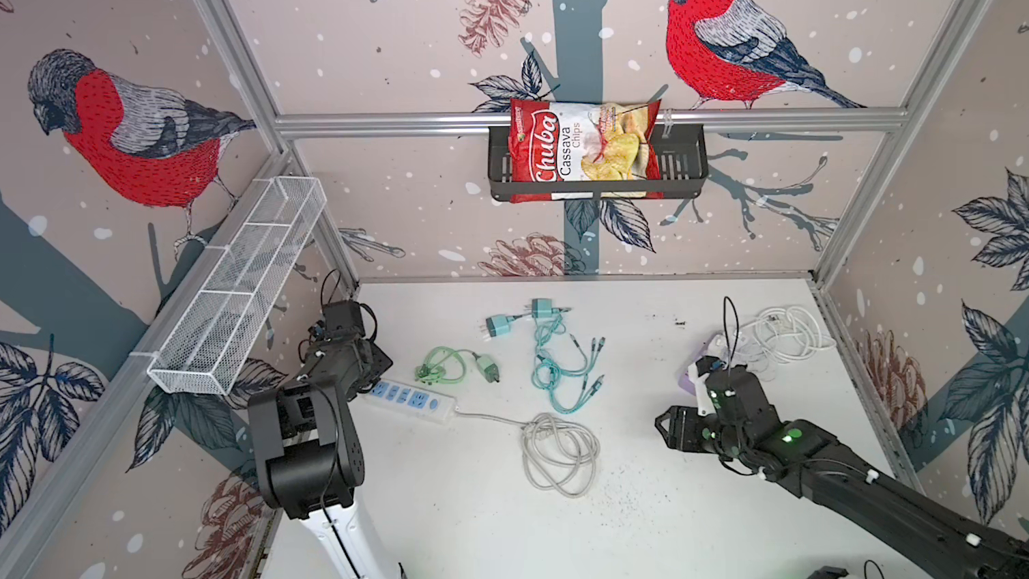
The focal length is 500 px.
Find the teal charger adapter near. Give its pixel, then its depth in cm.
(497, 326), 111.8 cm
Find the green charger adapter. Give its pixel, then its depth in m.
(489, 370), 1.025 m
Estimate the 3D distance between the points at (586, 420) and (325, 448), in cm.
56.3
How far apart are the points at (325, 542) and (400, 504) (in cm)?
32.7
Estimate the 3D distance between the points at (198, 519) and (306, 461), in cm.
41.3
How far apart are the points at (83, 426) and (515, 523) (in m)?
0.598
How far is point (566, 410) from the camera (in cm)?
99.7
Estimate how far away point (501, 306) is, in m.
1.200
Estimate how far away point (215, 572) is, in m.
0.796
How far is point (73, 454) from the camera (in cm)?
55.4
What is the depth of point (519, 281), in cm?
129.2
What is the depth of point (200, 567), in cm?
76.8
